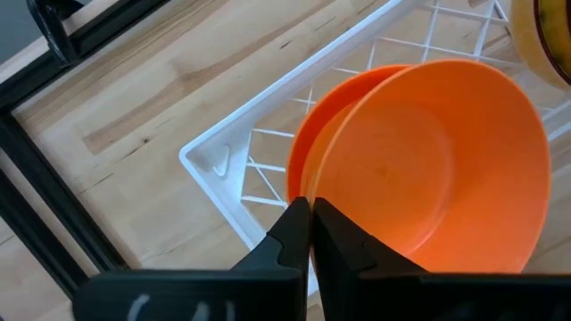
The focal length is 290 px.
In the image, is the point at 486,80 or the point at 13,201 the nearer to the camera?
the point at 486,80

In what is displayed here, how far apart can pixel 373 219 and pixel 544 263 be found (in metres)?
0.383

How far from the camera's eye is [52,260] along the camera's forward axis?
347 millimetres

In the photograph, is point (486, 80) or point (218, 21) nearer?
point (486, 80)

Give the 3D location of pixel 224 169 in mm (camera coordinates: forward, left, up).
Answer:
(204, 44, -5)

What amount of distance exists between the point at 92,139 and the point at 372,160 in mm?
338

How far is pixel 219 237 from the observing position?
0.364 meters

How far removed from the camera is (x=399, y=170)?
15.2cm

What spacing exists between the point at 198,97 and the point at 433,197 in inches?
10.70

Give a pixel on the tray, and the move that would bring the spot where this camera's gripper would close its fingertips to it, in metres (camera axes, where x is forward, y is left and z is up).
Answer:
[223,160], offset (0.094, 0.055, 0.021)

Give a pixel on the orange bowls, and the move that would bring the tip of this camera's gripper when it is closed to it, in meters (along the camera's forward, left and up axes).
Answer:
(428, 169), offset (0.046, -0.066, 0.015)

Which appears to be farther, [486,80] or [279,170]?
[279,170]

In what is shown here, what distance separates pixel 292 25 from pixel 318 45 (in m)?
0.037

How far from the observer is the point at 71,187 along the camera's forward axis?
35.0cm

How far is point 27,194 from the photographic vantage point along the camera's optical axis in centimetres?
34.5

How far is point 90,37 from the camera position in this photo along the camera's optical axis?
12.14 inches

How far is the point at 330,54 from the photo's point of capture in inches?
7.29

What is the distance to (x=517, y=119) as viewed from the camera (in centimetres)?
12.6

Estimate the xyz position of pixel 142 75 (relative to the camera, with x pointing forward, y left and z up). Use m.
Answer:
(0.330, 0.167, 0.101)
